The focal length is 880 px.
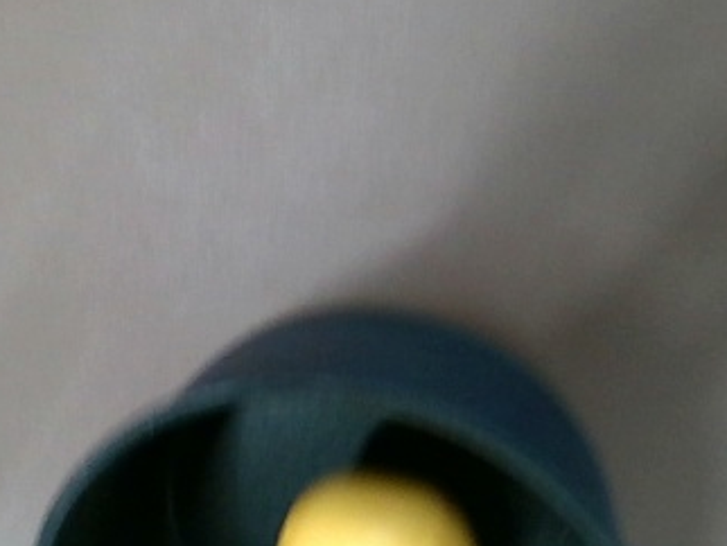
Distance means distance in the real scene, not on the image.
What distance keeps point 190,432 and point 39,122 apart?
0.387ft

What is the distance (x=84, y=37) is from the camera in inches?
11.16

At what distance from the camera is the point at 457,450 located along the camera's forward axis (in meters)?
0.282

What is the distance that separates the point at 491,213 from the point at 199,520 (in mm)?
145

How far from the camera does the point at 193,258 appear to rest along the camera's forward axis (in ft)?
0.968

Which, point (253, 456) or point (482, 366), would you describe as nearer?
point (482, 366)

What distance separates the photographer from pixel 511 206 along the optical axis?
0.273 m

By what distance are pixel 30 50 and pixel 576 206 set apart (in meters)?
0.184

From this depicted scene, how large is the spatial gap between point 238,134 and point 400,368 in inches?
4.01

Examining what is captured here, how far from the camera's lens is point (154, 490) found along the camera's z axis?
29.2 cm

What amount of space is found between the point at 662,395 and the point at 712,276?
0.131ft

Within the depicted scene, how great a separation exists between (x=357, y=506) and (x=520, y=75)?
135 mm

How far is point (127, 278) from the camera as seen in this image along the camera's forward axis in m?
0.301

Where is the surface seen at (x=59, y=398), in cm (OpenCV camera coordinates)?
(-11.4, 4.7, 31.8)

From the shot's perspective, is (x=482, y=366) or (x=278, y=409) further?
(x=278, y=409)

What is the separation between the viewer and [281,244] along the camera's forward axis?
28.8 centimetres

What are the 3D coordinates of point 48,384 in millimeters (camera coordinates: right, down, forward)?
(-118, 42, 317)

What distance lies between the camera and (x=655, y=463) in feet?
0.930

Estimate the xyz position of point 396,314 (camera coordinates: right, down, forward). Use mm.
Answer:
(10, 14, 285)

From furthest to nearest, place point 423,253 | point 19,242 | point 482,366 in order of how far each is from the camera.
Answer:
1. point 19,242
2. point 423,253
3. point 482,366

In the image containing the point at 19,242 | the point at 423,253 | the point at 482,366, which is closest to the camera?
the point at 482,366

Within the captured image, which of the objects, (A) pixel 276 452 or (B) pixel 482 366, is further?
(A) pixel 276 452

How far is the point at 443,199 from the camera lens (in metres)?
0.276
